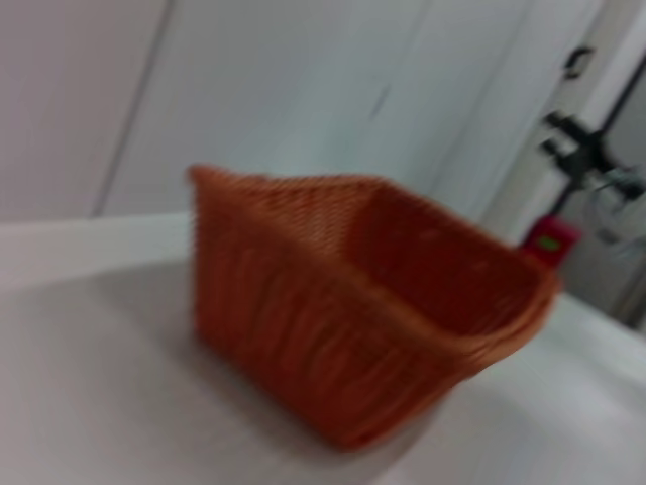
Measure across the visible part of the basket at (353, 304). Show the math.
True size ≈ 18.2 cm
Opposite edges: (196, 222), (475, 373)
Size in pixels = √((475 − 196)² + (373 − 222)²) = 317 px
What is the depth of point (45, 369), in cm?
32.3
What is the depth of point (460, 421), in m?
0.452
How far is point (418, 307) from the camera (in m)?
0.583
